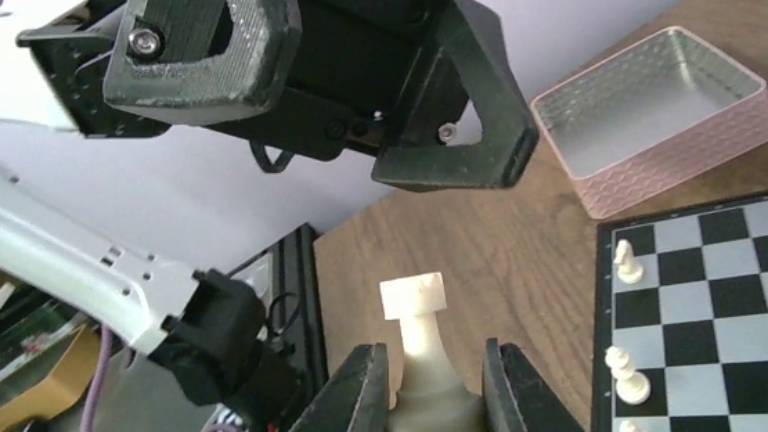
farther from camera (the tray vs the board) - The tray
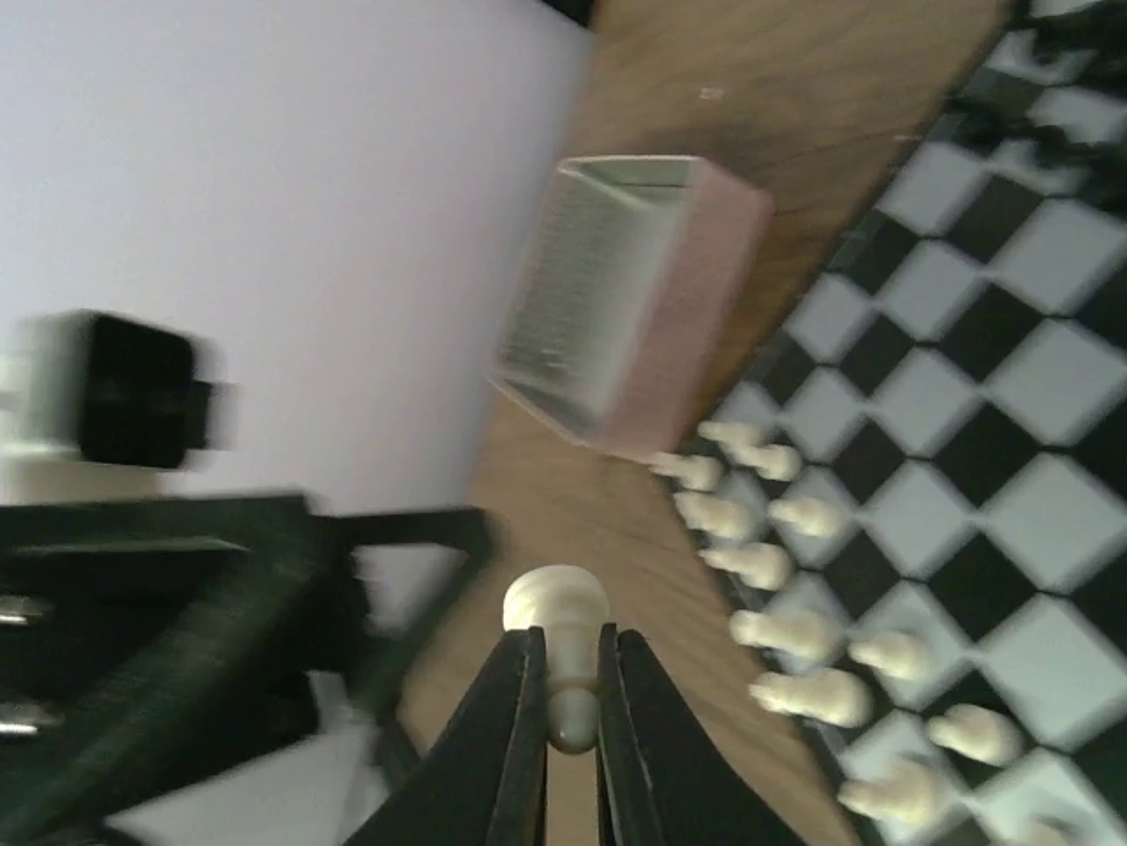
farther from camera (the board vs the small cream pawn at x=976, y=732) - The board
